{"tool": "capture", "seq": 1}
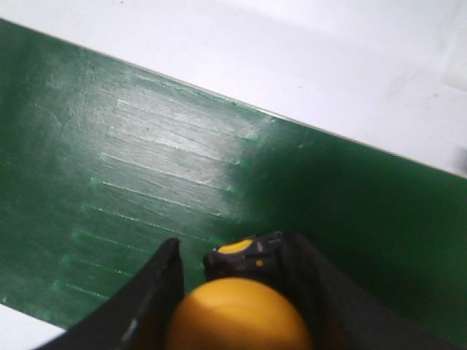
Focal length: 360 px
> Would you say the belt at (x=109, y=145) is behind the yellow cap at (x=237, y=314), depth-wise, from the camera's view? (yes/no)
Yes.
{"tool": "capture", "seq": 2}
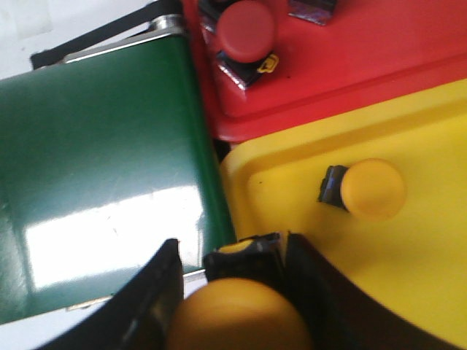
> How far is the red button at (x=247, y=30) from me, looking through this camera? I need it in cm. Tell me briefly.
Roughly 23 centimeters from the viewpoint.
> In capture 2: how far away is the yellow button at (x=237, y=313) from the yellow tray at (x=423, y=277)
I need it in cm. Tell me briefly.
Best guess: 25 centimeters.
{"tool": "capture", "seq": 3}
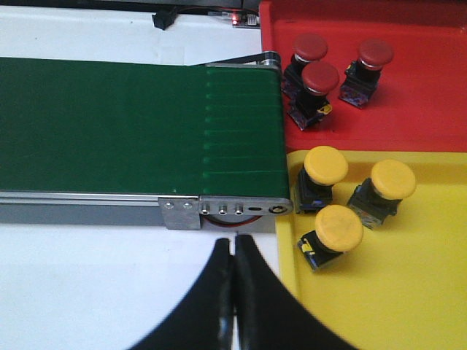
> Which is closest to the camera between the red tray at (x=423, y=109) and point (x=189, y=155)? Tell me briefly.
point (x=189, y=155)
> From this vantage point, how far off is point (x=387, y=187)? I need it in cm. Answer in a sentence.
That's 30 centimeters.
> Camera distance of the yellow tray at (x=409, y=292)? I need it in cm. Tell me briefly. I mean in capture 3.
Roughly 33 centimeters.
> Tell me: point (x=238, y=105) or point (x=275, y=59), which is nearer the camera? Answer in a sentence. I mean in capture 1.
Point (x=238, y=105) is closest.
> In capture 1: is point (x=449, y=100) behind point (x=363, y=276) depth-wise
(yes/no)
Yes.
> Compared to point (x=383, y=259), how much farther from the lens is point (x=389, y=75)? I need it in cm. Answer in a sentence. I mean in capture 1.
That's about 7 centimeters.
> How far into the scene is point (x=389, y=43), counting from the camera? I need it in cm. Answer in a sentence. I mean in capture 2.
The depth is 30 centimeters.
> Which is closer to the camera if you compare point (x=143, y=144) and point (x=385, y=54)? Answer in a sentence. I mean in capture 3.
Point (x=143, y=144) is closer.
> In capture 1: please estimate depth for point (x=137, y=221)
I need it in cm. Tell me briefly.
About 19 centimeters.
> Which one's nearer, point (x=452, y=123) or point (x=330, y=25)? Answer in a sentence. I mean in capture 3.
Point (x=452, y=123) is nearer.
